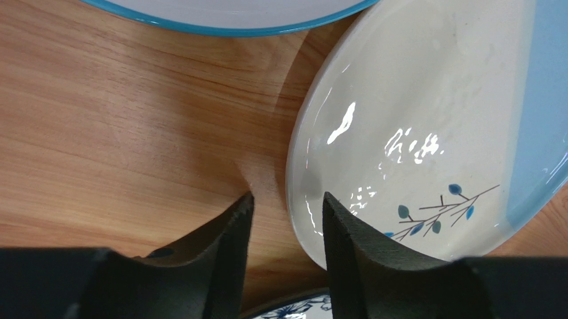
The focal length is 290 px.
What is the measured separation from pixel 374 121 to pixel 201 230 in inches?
3.78

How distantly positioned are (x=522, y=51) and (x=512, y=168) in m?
0.080

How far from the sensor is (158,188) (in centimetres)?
13.6

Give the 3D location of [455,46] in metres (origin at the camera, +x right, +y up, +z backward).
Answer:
(0.079, 0.054, -0.134)

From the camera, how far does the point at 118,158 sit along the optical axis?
12.4cm

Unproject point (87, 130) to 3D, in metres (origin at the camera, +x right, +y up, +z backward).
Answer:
(-0.081, 0.013, -0.115)

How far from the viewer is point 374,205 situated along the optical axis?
6.68 inches

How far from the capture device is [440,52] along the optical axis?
0.438 ft

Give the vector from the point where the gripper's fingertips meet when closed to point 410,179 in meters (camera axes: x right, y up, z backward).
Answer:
(0.072, 0.009, -0.019)

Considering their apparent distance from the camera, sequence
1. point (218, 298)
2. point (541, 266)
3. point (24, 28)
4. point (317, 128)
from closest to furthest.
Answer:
point (541, 266), point (218, 298), point (24, 28), point (317, 128)

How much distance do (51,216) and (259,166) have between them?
9.7cm

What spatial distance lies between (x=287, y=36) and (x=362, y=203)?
3.92 inches

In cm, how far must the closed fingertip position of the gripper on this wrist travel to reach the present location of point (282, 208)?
1.5

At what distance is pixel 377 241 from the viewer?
8.5 centimetres

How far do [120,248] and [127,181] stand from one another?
0.136ft

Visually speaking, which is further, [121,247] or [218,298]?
[121,247]

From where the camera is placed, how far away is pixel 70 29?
98 mm

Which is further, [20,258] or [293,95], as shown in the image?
[293,95]

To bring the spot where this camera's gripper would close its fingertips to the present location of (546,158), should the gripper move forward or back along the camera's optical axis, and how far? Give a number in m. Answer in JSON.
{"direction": "forward", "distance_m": 0.044}

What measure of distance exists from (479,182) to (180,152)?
0.183 meters

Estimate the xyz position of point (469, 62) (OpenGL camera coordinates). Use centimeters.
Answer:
(8.9, 4.9, -14.0)

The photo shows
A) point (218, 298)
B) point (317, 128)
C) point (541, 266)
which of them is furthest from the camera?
point (317, 128)

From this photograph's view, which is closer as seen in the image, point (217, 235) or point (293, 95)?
point (217, 235)

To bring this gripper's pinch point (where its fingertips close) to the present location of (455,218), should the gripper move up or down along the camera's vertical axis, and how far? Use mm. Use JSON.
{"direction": "down", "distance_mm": 20}

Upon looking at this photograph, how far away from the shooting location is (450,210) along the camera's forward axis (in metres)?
0.192

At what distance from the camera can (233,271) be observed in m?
0.092

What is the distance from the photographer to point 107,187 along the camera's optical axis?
0.129 meters
